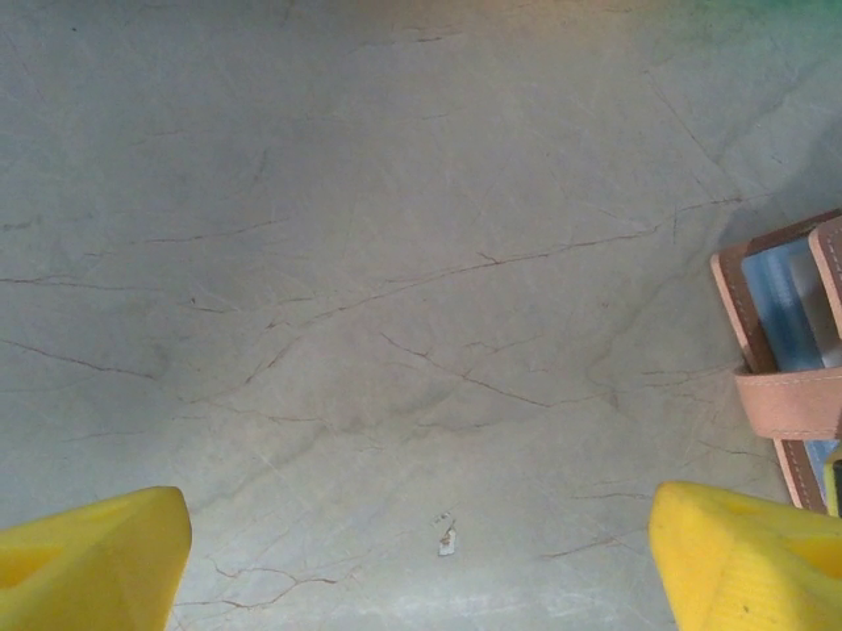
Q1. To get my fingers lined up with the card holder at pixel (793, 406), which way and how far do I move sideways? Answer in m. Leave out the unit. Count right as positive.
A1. 0.118

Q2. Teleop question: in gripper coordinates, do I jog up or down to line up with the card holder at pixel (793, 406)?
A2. down

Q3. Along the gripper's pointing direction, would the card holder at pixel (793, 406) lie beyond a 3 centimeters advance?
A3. Yes.

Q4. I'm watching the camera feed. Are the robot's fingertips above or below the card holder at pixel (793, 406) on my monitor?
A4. Below.

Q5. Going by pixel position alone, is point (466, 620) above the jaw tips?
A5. No.

